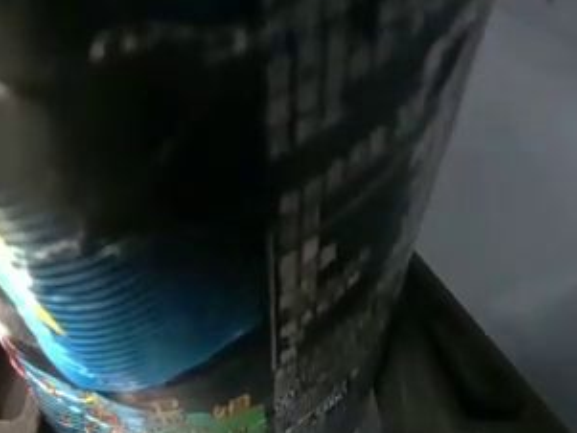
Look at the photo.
Of the spot at pixel 553,92 and the spot at pixel 551,274, which one is farther from the camera?
=> The spot at pixel 553,92
what depth is the spot at pixel 497,190 at
=> 25.8 cm
Estimate the camera's range to the spot at pixel 564,345.
=> 21.8 cm
From this vantage point, how far off is the spot at pixel 520,213?
=> 25.1 cm
Tell me the distance from the viewpoint to the spot at pixel 566,161.
=> 26.5 cm
What distance separates the spot at pixel 503,46 from the camera?
=> 31.2 cm
From the spot at pixel 503,46, how far is the spot at pixel 553,92?
=> 3.6 cm
